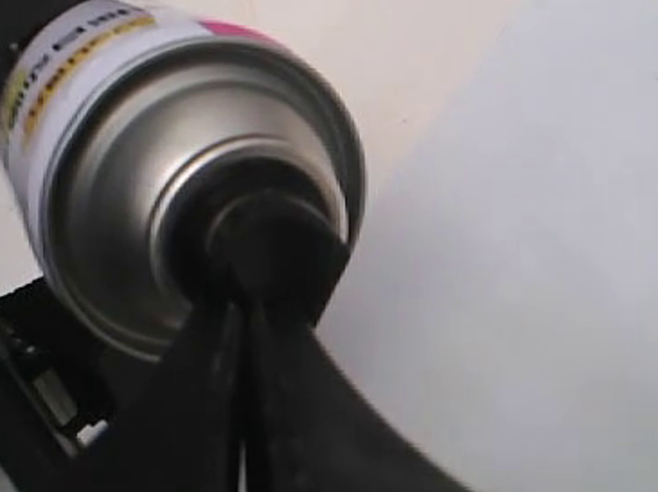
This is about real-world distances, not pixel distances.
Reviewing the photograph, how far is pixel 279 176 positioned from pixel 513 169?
189 mm

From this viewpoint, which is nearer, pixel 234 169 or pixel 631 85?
pixel 234 169

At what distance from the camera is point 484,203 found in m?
0.317

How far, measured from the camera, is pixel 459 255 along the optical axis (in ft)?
1.036

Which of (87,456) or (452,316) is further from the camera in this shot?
(452,316)

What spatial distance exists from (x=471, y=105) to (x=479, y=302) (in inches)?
3.10

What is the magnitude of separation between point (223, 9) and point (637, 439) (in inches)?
12.40

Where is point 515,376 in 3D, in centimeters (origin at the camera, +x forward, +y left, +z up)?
(28.7, -5.6, -3.9)

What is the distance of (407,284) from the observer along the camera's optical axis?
1.069 ft

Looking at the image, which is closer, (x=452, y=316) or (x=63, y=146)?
(x=63, y=146)

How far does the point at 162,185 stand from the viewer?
141 millimetres

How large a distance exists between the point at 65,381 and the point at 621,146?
7.32 inches

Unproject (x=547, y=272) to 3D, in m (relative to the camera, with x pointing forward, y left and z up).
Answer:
(0.293, -0.068, -0.008)

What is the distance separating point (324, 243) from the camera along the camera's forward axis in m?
0.132

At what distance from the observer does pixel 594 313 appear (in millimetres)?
278

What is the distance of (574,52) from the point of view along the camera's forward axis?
31.7 centimetres

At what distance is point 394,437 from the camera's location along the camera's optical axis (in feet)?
0.277

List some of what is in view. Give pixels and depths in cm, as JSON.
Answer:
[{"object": "nozzle", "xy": [270, 237], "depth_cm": 12.9}]
